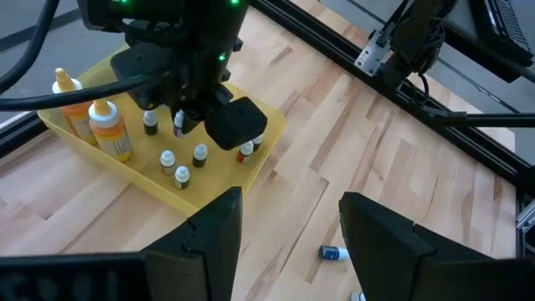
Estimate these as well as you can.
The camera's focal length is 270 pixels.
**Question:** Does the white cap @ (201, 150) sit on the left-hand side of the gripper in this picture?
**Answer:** Yes

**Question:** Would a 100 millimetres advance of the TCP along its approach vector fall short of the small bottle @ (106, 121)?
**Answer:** Yes

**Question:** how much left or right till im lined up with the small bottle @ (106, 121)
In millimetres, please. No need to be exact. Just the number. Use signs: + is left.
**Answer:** +184

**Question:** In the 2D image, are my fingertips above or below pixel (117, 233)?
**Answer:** Above

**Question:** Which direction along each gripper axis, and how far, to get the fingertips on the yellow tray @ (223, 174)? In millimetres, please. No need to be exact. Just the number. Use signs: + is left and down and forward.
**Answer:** +79, +110, +268

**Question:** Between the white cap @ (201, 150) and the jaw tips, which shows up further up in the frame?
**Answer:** The white cap @ (201, 150)

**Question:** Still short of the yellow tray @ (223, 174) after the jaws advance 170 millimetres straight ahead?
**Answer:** Yes

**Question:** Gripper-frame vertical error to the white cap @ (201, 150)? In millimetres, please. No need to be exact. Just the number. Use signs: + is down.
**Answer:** +64

